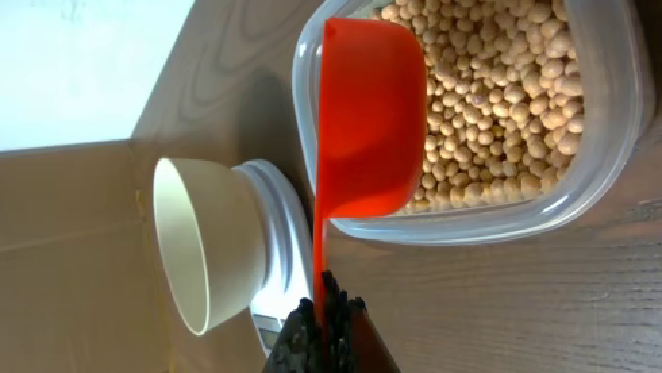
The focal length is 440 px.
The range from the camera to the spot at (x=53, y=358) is 98.5 centimetres.
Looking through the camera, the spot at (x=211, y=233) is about 34.5 centimetres away.
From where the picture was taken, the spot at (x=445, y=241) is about 17.9 centimetres away.
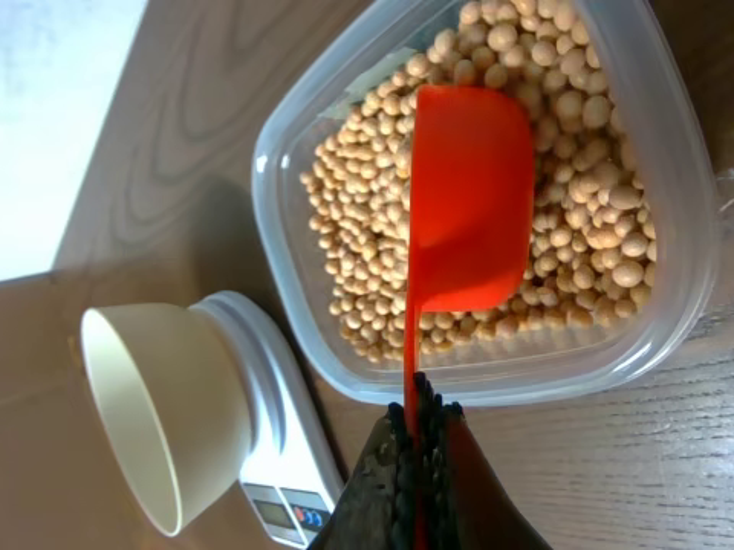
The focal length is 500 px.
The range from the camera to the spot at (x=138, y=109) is 48.1 centimetres.
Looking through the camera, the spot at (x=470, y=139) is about 11.2 centimetres away.
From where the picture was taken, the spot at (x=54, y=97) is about 49.4 centimetres away.
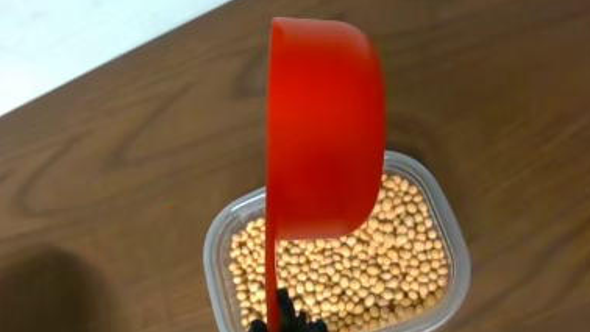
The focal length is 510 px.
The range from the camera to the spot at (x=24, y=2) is 40.4 centimetres.
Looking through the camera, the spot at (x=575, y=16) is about 40.5 centimetres away.
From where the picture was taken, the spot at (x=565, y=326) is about 33.8 centimetres away.
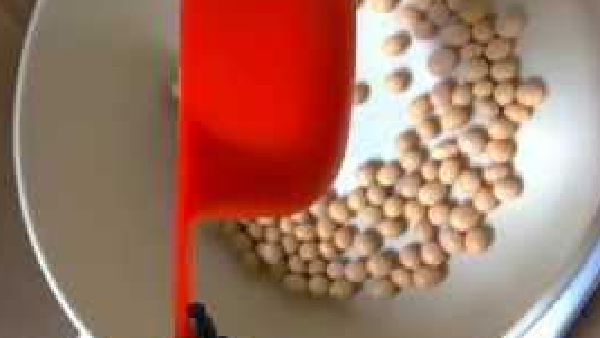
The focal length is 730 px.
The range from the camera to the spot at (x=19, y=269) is 34.1 centimetres.
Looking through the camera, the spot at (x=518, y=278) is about 18.5 centimetres away.
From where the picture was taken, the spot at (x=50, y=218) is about 21.2 centimetres away.
